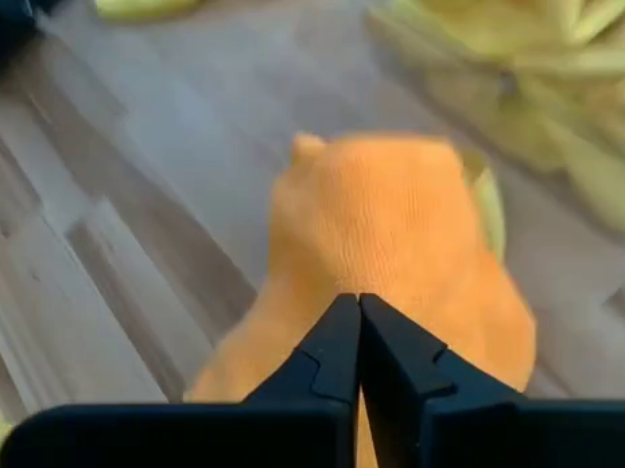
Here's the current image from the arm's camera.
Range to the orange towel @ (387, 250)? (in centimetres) 18.0
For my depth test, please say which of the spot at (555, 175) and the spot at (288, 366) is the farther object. spot at (555, 175)
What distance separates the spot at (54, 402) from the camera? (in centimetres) 30.0
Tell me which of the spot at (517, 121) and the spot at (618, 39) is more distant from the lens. spot at (517, 121)
